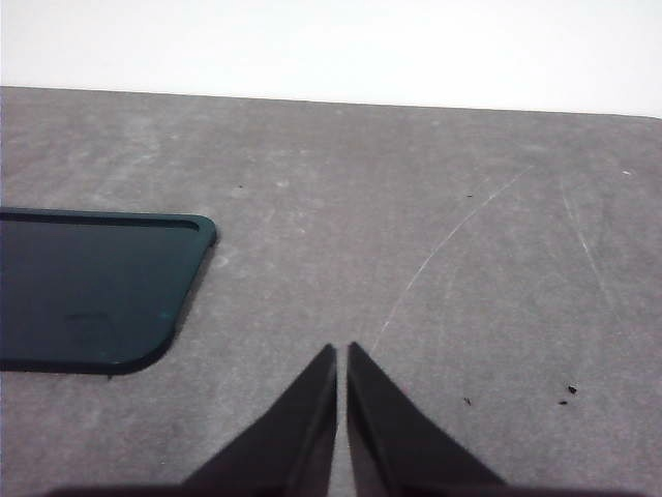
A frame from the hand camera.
how about the surface at (x=158, y=476), is it farther than 50 centimeters from the camera
True or false?
Answer:
false
What's the camera's distance to the surface at (x=306, y=209)? Use cm. Number only.
Answer:
42.5
Find out if the surface at (x=338, y=325) is farther than 38 centimeters from the camera
True or false?
Answer:
false
